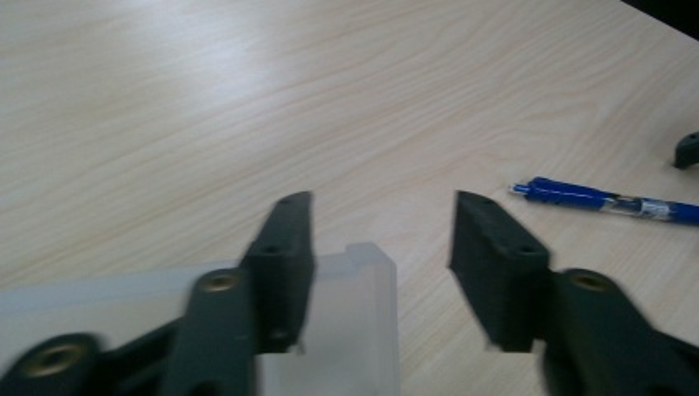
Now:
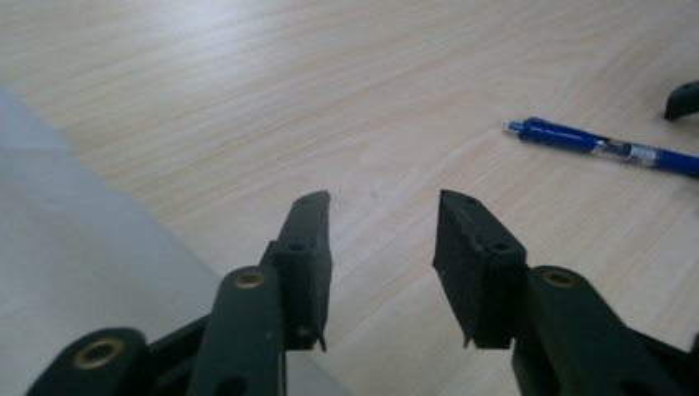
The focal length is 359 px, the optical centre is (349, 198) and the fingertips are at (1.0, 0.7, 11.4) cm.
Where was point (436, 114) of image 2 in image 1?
[440, 180]
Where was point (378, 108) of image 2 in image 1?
[382, 178]
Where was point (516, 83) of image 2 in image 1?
[519, 141]
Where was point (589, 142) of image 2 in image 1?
[597, 200]
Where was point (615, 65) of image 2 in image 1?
[618, 114]
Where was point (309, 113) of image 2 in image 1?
[315, 188]
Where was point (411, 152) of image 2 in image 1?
[417, 222]
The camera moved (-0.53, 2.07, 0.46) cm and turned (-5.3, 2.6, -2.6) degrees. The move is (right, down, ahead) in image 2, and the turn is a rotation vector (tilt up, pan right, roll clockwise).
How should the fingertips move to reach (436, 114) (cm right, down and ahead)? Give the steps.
Same point in image 1: (440, 180)
Lens distortion: small
Without the rotation = (440, 180) rotated by (5.3, -2.6, 2.6) degrees = (425, 151)
Shift in y = 151 − 114 = 37 px
Pixels from centre = 151 − 198 = -47 px
Depth = (focal length × move down − pixels from centre × move ahead) ÷ shift = (359 × 2.07 − (-47) × 0.46) ÷ 37 = (743.13 − (-21.62)) ÷ 37 = 764.75 ÷ 37 = 20.7 cm
Right of the camera = (x − centre x) × depth ÷ focal length = (436 − 349) × 20.7 ÷ 359 = 5.0 cm
Down from the camera = (y − centre y) × depth ÷ focal length = (114 − 198) × 20.7 ÷ 359 = -4.8 cm
Offset = (right, down, depth) − fingertips = (5.0, -4.8, 20.7) − (1.0, 0.7, 11.4) = (4.0, -5.5, 9.3) cm
Would closing now pinch that exact spot? no
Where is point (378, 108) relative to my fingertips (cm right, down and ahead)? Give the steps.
Same point in image 1: (382, 178)
Lens distortion: small
Without the rotation = (382, 178) rotated by (5.3, -2.6, 2.6) degrees = (367, 146)
Shift in y = 146 − 108 = 38 px
Pixels from centre = 146 − 198 = -52 px
Depth = (focal length × move down − pixels from centre × move ahead) ÷ shift = (359 × 2.07 − (-52) × 0.46) ÷ 38 = (743.13 − (-23.92)) ÷ 38 = 767.05 ÷ 38 = 20.2 cm
Right of the camera = (x − centre x) × depth ÷ focal length = (378 − 349) × 20.2 ÷ 359 = 1.6 cm
Down from the camera = (y − centre y) × depth ÷ focal length = (108 − 198) × 20.2 ÷ 359 = -5.1 cm
Offset = (right, down, depth) − fingertips = (1.6, -5.1, 20.2) − (1.0, 0.7, 11.4) = (0.6, -5.8, 8.8) cm
Would closing now pinch that exact spot? no
